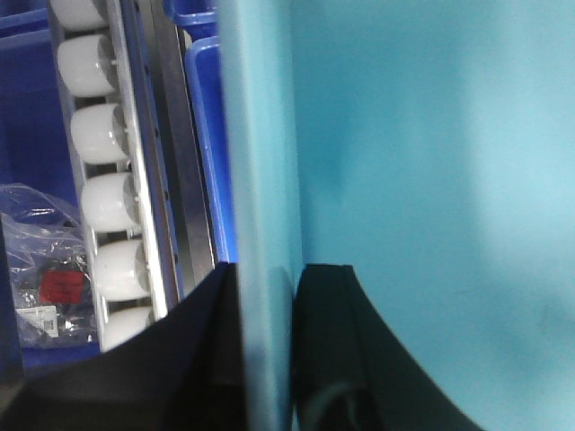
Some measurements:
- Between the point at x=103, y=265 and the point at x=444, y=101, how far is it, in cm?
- 17.6 centimeters
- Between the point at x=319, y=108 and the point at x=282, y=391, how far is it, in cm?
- 11.2 centimeters
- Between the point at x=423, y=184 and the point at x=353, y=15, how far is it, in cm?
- 6.6 centimeters
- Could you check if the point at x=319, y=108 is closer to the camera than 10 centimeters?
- no
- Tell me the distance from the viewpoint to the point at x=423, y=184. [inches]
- 6.2 inches
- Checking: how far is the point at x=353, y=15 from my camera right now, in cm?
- 16.1 centimeters
